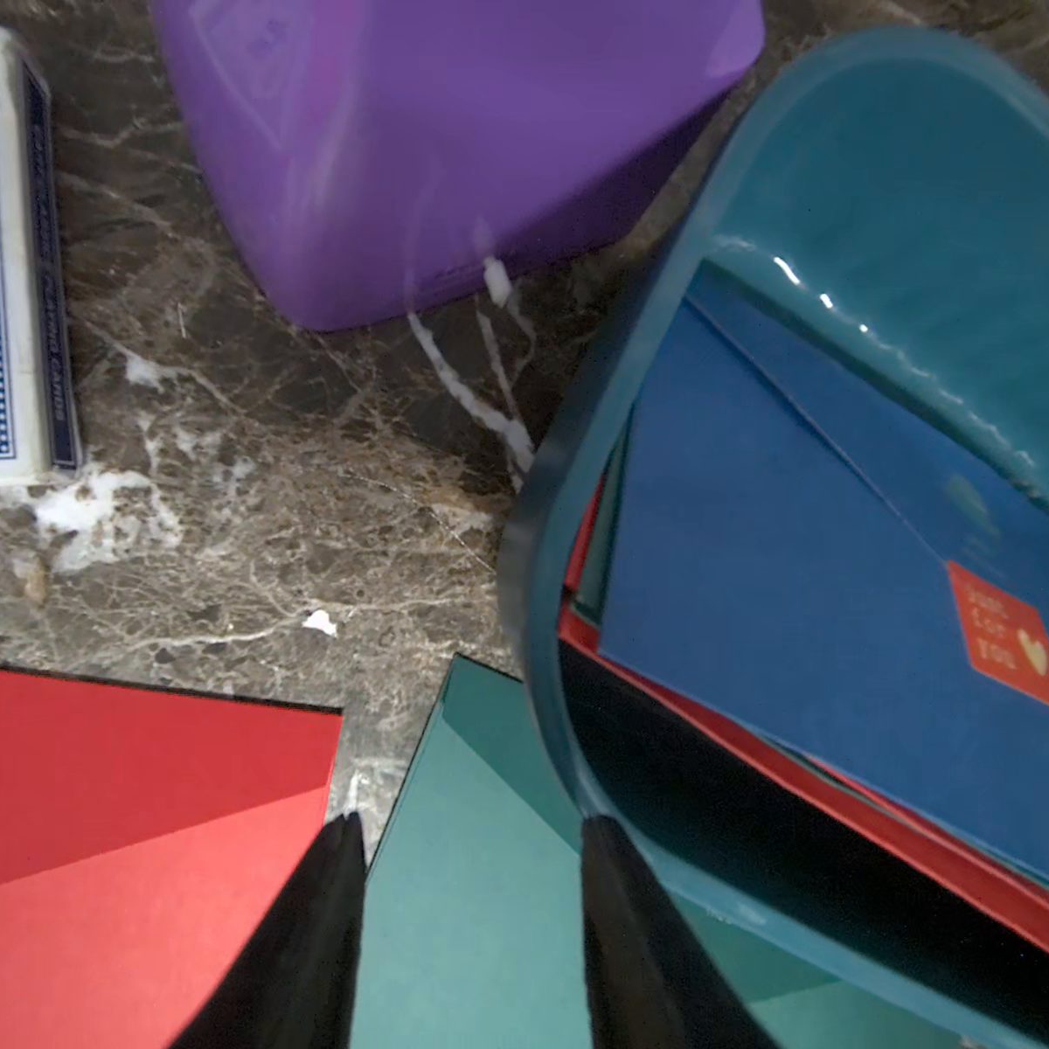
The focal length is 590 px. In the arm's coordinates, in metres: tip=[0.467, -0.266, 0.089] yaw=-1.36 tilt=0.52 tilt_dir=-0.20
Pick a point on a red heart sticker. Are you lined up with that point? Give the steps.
Red heart sticker: pixel (1009, 637)
Spot straight below the gripper: (402, 704)
Offset right in the image ≈ 0.142 m
Offset up in the image ≈ 0.022 m
Image right, in the arm's axes = (cos(yaw), sin(yaw)) = (cos(-1.36), sin(-1.36)) = (0.209, -0.978)
Image up, in the arm's axes = (-sin(yaw), cos(yaw)) = (0.978, 0.209)
Move = offset right × image right + offset up × image up = 0.142 × (0.209, -0.978) + 0.022 × (0.978, 0.209) = (0.051, -0.134) m
New position = tip + move = (0.467, -0.266) + (0.051, -0.134) = (0.518, -0.400) m
Distance to move = √(0.051² + (-0.134)²) = 0.143 m
Lined up (within 0.02 m)? 0.143 ≥ 0.02, so no
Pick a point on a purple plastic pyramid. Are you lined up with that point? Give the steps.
Purple plastic pyramid: pixel (435, 136)
Spot straight below the gripper: (402, 704)
Offset right in the image ≈ -0.005 m (measured in the arm's xy plane; from this camera angle, the point appears right of the landing spot)
Offset up in the image ≈ 0.104 m
Image right, in the arm's axes = (cos(yaw), sin(yaw)) = (cos(-1.36), sin(-1.36)) = (0.209, -0.978)
Image up, in the arm's axes = (-sin(yaw), cos(yaw)) = (0.978, 0.209)
Move = offset right × image right + offset up × image up = -0.005 × (0.209, -0.978) + 0.104 × (0.978, 0.209) = (0.101, 0.027) m
New position = tip + move = (0.467, -0.266) + (0.101, 0.027) = (0.568, -0.239) m
Distance to move = √(0.101² + 0.027²) = 0.105 m
Lined up (within 0.02 m)? 0.105 ≥ 0.02, so no
